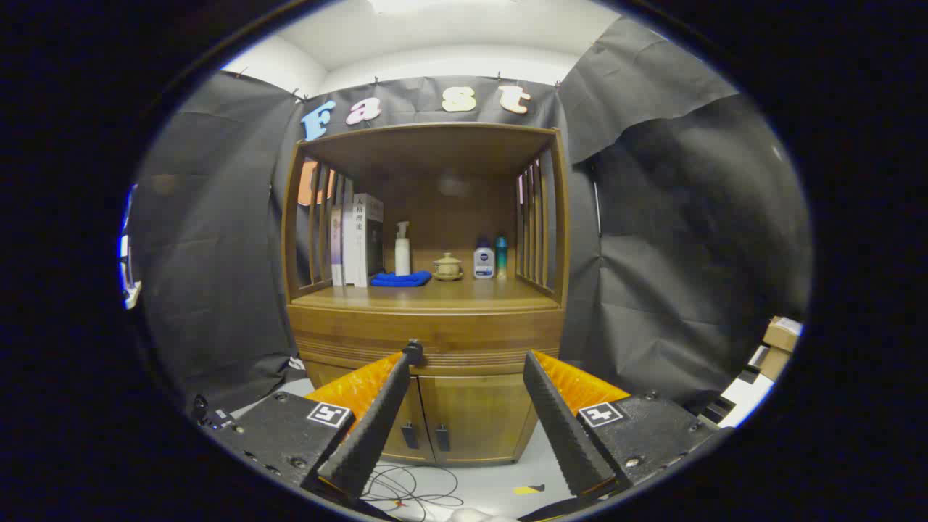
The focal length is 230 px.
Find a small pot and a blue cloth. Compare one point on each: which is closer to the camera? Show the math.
Small pot: pixel (446, 265), depth ≈ 65.0 cm
Blue cloth: pixel (385, 280), depth ≈ 57.2 cm
Comparison: 57.2 < 65.0
Answer: blue cloth
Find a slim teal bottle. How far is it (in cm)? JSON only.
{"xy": [501, 240], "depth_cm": 69.7}
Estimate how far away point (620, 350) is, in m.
0.702
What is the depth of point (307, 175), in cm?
95.1
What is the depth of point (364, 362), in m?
0.377
